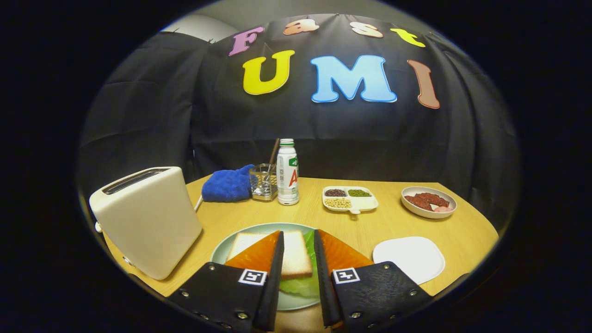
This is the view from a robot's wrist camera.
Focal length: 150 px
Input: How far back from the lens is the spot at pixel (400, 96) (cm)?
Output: 45.9 cm
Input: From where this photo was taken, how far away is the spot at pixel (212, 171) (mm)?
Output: 823 mm
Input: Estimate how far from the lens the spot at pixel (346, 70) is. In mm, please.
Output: 491 mm
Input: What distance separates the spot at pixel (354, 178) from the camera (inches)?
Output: 24.5 in
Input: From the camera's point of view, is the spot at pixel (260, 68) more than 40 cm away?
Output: Yes
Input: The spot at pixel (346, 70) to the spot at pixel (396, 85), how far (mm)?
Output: 231 mm
